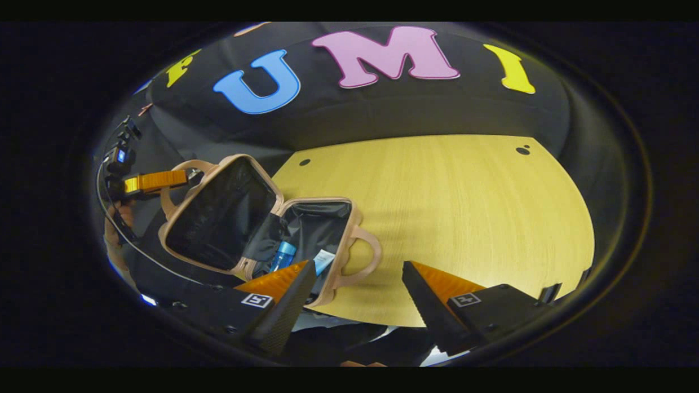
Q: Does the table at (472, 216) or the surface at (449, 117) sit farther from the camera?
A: The surface at (449, 117)
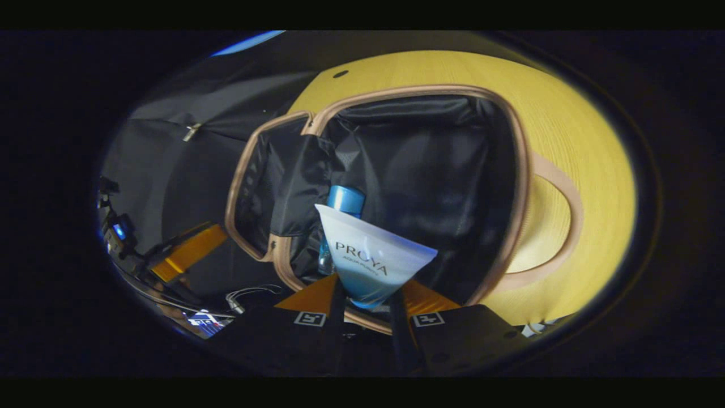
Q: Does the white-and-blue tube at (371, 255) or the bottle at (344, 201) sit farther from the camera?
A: The bottle
